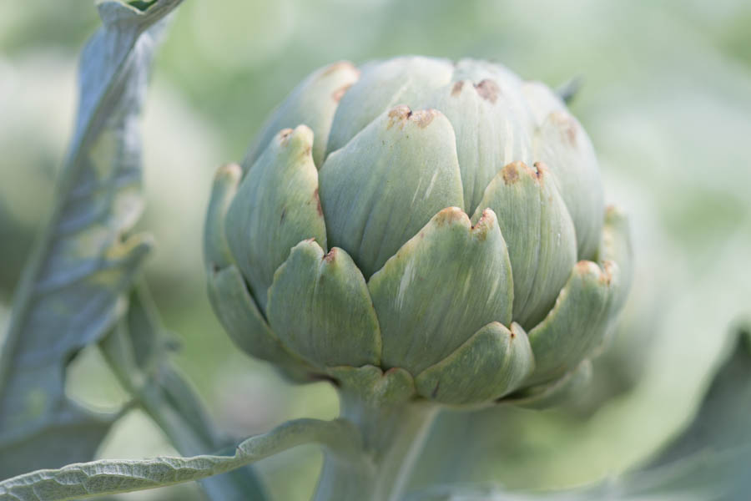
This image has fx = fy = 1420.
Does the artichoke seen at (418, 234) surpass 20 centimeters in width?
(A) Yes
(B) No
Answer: B
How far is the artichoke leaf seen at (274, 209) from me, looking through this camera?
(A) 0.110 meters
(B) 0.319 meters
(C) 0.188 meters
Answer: B
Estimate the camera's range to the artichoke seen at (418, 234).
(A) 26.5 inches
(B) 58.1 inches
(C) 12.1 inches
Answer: C
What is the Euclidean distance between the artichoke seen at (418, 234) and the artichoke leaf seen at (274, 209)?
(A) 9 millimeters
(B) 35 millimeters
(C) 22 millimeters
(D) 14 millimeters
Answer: B
